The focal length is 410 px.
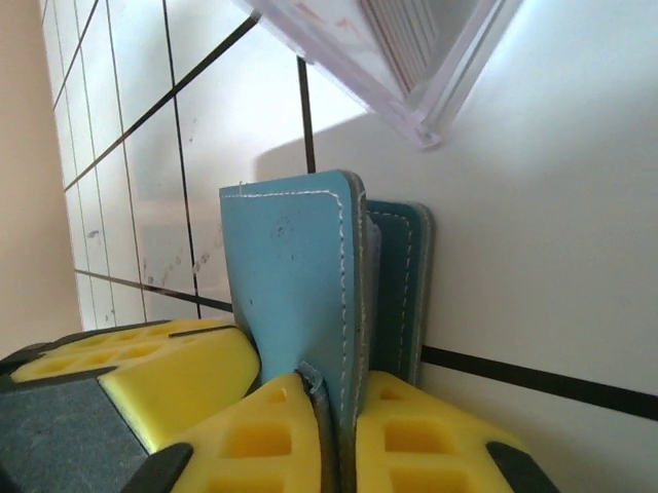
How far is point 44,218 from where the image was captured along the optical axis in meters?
0.55

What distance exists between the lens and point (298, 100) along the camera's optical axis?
4.67 inches

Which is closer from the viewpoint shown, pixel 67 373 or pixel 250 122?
pixel 67 373

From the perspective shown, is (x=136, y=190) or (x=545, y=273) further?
(x=136, y=190)

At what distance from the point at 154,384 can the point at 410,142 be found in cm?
8.6

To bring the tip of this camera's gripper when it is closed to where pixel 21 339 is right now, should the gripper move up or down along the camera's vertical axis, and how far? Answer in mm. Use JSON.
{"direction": "down", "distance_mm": 85}

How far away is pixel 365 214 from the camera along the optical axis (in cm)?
6.7

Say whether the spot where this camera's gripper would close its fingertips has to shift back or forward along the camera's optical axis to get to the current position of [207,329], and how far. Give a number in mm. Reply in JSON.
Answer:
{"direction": "forward", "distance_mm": 33}

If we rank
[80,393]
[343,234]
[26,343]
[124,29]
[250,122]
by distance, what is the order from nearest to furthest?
1. [343,234]
2. [80,393]
3. [250,122]
4. [124,29]
5. [26,343]

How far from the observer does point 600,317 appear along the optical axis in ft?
0.21

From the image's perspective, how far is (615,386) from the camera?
0.06 m

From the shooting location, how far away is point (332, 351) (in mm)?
76

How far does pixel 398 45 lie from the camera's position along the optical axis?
0.07m

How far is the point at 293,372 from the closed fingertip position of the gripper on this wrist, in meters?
0.01

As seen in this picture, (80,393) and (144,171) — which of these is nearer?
(80,393)

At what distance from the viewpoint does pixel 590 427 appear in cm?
6.8

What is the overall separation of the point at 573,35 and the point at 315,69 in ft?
0.22

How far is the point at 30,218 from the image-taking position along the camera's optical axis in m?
0.54

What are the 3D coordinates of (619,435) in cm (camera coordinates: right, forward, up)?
(4.7, 6.5, -3.0)

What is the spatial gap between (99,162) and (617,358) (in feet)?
1.21

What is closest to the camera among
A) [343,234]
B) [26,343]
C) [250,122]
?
[343,234]

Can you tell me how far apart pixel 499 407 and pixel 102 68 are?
33.3cm

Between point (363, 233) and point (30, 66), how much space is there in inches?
26.55

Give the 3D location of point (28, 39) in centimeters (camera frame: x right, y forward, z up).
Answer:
(-40.5, 54.2, 28.5)

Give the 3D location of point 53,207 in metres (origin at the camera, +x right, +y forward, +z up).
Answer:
(-0.382, 0.559, 0.060)

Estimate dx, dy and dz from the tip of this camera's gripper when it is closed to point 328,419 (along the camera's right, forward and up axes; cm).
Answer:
(-0.2, -1.6, 0.2)

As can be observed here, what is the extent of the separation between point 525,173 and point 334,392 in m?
0.05
